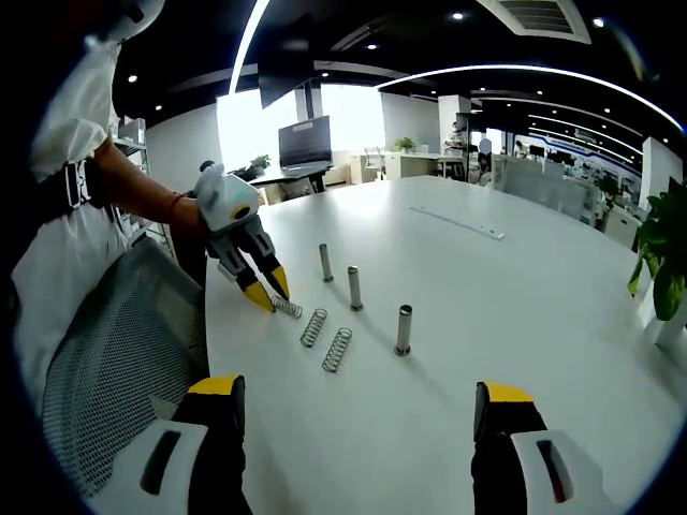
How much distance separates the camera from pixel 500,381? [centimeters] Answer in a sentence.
Seen from the camera, pixel 500,381 lies at a depth of 17.2 centimeters.
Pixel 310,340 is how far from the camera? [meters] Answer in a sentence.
The z-distance from the camera to pixel 310,340 is 0.247 meters.
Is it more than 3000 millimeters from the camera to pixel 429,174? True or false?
True
